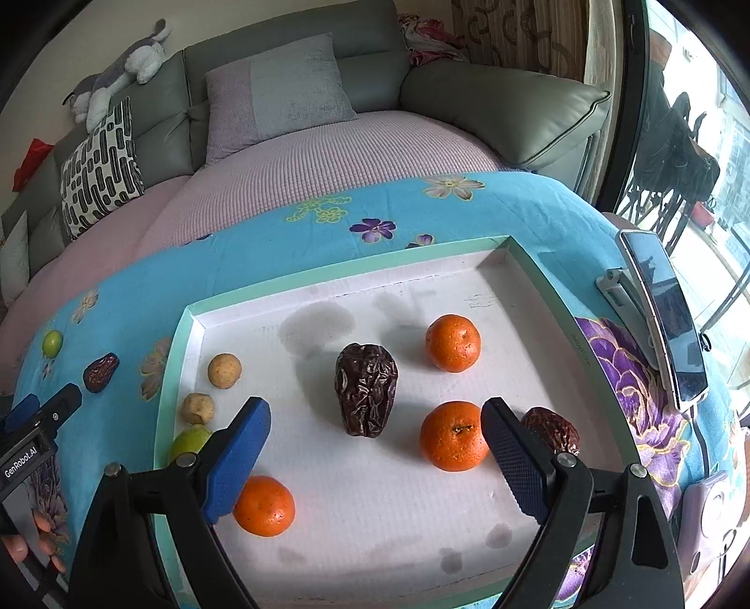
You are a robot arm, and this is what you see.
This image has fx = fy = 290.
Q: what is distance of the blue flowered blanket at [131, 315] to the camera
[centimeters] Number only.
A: 26.4
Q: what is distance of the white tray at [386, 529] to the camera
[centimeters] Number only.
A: 12.9
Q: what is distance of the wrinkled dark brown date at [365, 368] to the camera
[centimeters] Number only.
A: 15.6
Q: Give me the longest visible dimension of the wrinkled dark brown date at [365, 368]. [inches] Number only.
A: 2.0
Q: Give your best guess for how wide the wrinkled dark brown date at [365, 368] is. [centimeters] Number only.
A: 3.4
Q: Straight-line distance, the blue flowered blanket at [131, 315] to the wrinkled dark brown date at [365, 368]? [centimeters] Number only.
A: 31.8
